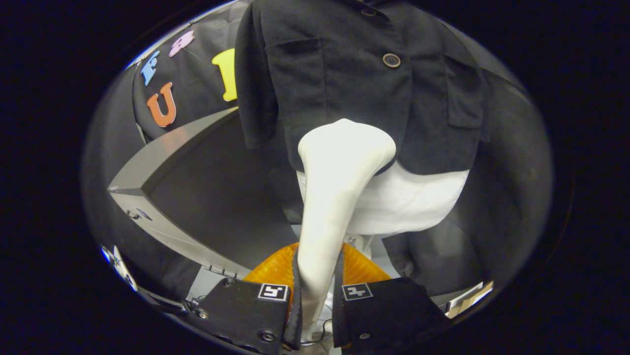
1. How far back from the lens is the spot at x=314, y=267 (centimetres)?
Roughly 9.9 cm.
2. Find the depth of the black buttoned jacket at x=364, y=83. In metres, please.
Maybe 0.161 m.
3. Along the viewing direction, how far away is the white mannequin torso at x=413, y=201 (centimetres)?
Maybe 23.2 cm.
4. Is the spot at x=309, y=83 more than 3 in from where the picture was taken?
Yes
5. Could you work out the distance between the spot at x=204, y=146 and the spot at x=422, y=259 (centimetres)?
About 102.4 cm, straight-line.
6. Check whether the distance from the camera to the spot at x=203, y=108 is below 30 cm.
No
